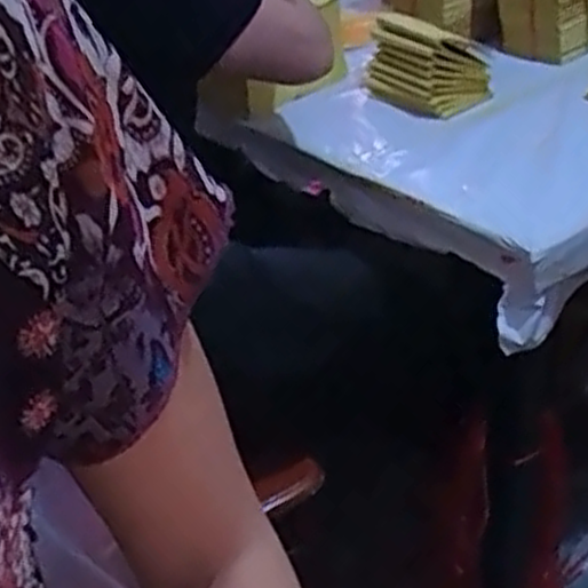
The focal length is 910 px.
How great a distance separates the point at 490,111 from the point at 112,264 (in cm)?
117.6

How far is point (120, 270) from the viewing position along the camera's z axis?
0.931 feet

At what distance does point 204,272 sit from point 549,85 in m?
1.18

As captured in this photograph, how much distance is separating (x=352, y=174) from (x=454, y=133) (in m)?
0.20

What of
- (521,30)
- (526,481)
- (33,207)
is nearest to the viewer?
(33,207)

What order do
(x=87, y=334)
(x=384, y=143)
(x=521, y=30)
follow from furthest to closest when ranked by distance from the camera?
1. (x=521, y=30)
2. (x=384, y=143)
3. (x=87, y=334)

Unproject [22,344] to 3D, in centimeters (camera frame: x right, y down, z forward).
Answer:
(-7.5, 1.4, 25.6)

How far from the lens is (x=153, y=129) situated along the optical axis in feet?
0.97

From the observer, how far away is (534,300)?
1.02 m

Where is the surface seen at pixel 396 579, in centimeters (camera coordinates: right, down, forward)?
(16.1, 44.9, 140.7)

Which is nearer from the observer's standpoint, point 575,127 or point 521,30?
point 575,127

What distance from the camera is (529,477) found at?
3.936ft

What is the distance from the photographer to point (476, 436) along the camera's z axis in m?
1.23

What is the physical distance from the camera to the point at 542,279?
1.01 m

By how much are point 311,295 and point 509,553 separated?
462mm

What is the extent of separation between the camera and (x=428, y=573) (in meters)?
1.36

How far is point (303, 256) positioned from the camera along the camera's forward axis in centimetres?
129.7

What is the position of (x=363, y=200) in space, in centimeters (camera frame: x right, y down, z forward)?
(9.2, -12.3, 119.2)

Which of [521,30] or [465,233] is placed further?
[521,30]

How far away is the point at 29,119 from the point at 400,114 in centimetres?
116.6

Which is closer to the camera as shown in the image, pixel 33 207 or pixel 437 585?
pixel 33 207

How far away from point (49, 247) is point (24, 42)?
0.175 feet

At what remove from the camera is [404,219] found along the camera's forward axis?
44.90 inches
